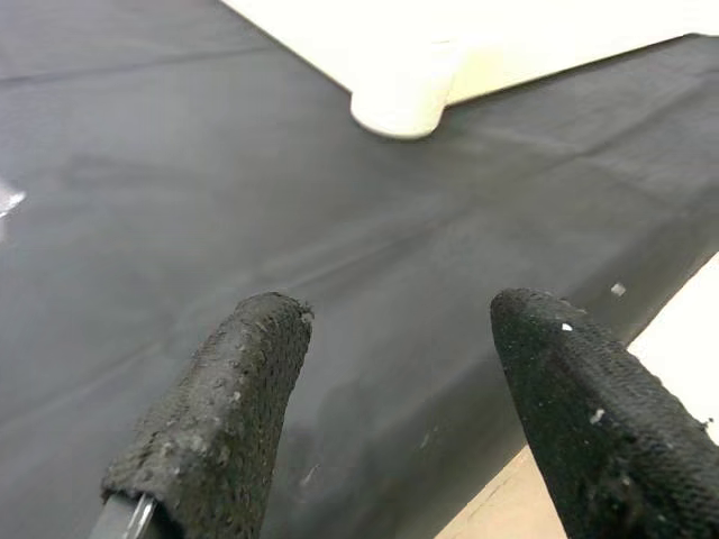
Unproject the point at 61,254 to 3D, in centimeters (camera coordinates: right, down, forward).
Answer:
(-12.2, -0.7, 18.1)

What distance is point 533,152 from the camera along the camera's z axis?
0.298m

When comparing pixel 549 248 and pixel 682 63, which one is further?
pixel 682 63

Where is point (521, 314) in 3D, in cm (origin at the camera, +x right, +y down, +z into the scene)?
(3.0, 0.9, 8.9)

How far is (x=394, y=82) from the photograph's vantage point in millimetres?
257

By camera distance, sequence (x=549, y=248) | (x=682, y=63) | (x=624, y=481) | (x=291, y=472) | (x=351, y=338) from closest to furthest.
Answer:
(x=624, y=481) < (x=291, y=472) < (x=351, y=338) < (x=549, y=248) < (x=682, y=63)

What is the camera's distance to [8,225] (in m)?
0.187

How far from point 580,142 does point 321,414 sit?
10.70 inches

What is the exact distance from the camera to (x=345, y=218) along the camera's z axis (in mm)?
224

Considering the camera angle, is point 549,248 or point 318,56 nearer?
point 549,248

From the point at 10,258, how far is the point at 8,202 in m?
0.036

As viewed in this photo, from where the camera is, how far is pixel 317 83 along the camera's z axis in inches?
12.52

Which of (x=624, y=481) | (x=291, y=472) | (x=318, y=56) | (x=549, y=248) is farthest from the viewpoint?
(x=318, y=56)

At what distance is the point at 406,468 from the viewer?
0.498 feet

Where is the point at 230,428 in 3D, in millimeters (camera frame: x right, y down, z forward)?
(-18, 21, 61)

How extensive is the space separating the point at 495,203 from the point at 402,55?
0.315 feet

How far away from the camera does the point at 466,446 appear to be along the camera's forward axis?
16.5 centimetres

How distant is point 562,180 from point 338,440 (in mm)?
216

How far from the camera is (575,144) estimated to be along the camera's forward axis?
0.315 meters

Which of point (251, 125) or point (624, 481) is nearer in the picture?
point (624, 481)

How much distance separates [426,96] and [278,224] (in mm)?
114

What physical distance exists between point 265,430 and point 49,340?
122 mm

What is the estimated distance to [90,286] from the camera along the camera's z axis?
6.78 inches
